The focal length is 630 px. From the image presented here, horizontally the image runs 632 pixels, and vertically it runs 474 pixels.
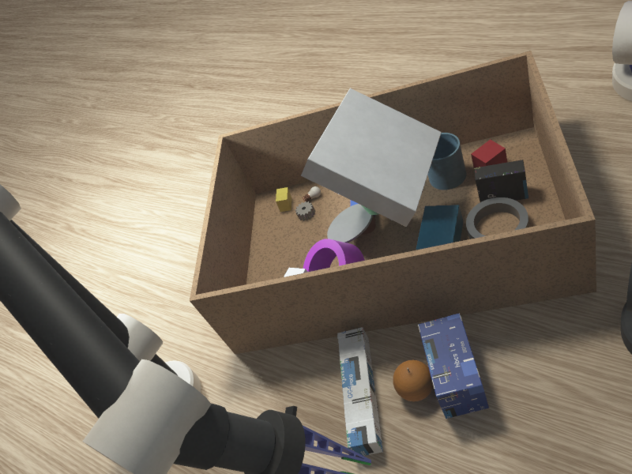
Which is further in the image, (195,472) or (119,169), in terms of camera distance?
(119,169)

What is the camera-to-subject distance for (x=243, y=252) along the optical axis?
3.983 ft

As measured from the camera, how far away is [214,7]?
6.612 feet

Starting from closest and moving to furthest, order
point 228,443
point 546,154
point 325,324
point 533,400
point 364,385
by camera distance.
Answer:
point 228,443
point 533,400
point 364,385
point 325,324
point 546,154

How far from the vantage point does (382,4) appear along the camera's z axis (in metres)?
1.683

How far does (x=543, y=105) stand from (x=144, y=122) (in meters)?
1.092

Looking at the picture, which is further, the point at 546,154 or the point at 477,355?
the point at 546,154

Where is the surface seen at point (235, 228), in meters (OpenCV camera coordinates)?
(-0.154, -0.016, 1.200)

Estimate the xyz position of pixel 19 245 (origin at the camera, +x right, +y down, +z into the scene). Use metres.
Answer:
(-0.331, 0.009, 0.697)

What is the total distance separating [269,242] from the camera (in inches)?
48.94

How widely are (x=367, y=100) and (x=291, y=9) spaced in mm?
861

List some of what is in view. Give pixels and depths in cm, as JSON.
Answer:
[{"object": "gear", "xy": [305, 211], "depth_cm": 124.0}, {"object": "box", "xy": [440, 226], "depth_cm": 106.5}]

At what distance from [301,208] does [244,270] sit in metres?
0.169

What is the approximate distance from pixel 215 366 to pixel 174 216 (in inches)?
17.01

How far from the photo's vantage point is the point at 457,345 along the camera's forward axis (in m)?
0.886

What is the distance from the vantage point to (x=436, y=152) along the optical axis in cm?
119.2

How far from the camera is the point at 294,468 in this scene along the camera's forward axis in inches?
25.24

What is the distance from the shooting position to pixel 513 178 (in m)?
1.064
